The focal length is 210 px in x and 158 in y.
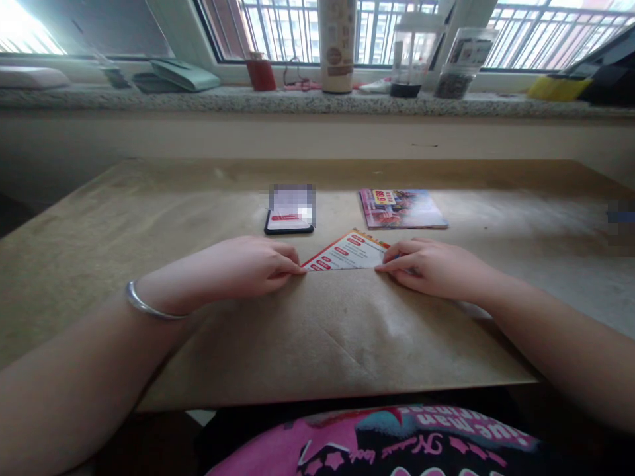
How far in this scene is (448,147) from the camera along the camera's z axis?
0.50 metres

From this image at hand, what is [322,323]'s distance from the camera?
0.790ft

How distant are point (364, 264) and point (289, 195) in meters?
0.24

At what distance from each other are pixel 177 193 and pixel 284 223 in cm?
25.6

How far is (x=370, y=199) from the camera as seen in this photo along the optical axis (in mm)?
406

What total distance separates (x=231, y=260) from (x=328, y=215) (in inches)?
8.47

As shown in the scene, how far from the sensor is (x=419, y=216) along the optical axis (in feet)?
1.19

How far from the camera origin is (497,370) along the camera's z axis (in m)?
0.19

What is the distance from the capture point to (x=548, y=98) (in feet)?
1.26

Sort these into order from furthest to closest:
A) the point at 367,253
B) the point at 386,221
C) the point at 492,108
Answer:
the point at 492,108, the point at 386,221, the point at 367,253

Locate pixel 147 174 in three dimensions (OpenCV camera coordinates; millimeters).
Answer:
(-363, -183, 516)

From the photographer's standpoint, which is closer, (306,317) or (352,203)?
(306,317)

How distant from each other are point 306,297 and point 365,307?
2.92 inches

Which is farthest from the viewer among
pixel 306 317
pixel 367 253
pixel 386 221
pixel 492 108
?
pixel 492 108

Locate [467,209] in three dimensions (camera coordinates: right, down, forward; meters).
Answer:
(0.289, -0.074, 0.373)

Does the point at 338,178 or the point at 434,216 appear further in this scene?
the point at 338,178

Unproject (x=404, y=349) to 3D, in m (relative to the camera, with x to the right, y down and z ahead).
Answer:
(0.092, 0.156, 0.212)

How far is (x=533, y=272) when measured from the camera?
25.8cm

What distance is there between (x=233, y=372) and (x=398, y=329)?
0.570 ft

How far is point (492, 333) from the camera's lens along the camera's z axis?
214 mm

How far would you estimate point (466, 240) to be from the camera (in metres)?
0.31

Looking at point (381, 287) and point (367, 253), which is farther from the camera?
point (367, 253)

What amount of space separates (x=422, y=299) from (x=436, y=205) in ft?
0.82
